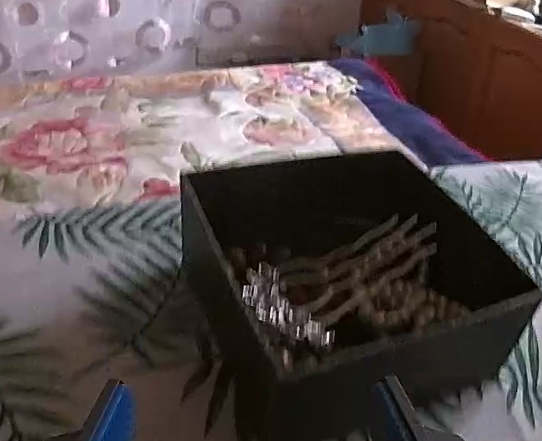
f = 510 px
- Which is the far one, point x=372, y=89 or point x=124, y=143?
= point x=372, y=89
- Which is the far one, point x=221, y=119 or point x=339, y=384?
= point x=221, y=119
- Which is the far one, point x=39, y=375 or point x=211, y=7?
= point x=211, y=7
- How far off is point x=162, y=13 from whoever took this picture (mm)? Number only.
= 1873
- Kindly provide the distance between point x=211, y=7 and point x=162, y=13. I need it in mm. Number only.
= 202
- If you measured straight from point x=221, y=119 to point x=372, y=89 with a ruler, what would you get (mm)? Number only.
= 462
